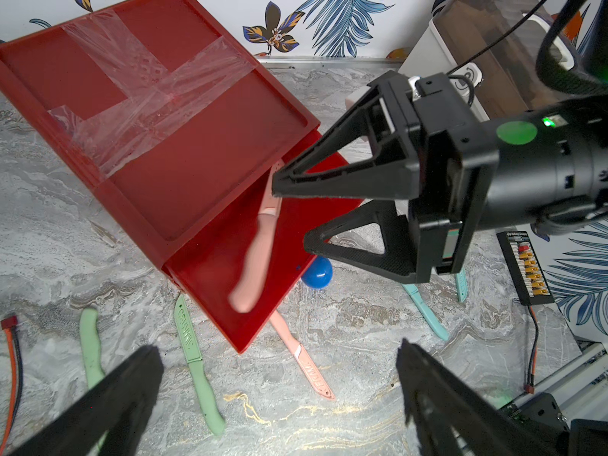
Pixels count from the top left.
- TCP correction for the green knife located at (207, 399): Left: 9.5 cm, then down: 25.8 cm
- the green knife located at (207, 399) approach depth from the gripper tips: 13.1 cm
